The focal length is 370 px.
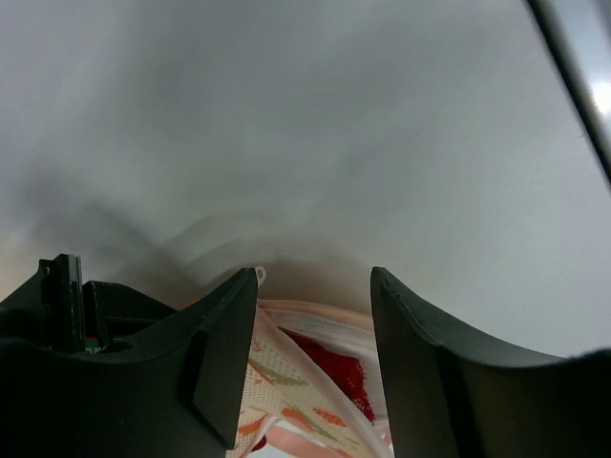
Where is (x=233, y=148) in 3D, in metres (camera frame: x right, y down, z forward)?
(-0.037, -0.039, 0.180)

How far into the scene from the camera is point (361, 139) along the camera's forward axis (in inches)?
6.36

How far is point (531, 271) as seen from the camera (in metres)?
0.18

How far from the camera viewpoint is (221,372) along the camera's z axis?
96mm

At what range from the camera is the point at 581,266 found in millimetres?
176

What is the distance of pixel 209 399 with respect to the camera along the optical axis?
0.281 ft

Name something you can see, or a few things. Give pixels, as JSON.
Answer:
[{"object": "red bra", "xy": [329, 367]}]

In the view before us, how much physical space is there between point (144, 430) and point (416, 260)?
0.16 metres

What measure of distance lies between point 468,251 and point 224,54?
0.14 m

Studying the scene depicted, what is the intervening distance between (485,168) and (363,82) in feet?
0.21

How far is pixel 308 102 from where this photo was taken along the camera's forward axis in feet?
0.51

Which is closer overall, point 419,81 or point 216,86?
point 419,81

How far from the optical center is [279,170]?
0.18 m

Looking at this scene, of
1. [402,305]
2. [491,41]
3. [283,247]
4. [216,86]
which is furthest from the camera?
[283,247]

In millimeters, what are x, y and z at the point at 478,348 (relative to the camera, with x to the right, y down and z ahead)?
(32, 23, 71)

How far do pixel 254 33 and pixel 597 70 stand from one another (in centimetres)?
12.2

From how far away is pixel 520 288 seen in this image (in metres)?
0.19
